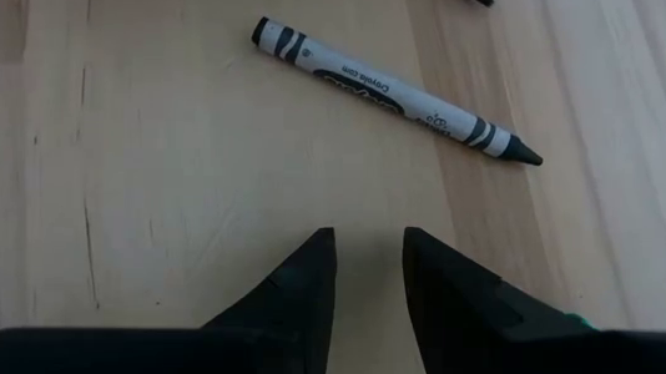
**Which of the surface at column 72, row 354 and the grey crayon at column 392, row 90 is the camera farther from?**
the grey crayon at column 392, row 90

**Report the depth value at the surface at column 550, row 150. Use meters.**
about 0.124m

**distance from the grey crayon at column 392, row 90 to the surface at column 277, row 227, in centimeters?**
about 4.9cm

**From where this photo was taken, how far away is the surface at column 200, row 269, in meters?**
about 0.100m

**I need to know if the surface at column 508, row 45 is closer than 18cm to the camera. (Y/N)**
Y

